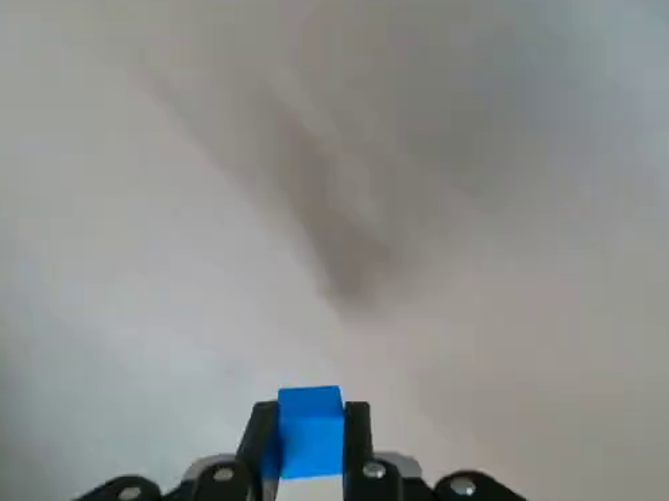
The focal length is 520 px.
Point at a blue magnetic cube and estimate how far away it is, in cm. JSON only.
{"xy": [310, 411], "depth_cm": 14.2}
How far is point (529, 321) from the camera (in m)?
0.214
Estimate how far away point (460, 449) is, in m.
0.225
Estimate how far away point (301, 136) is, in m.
0.199
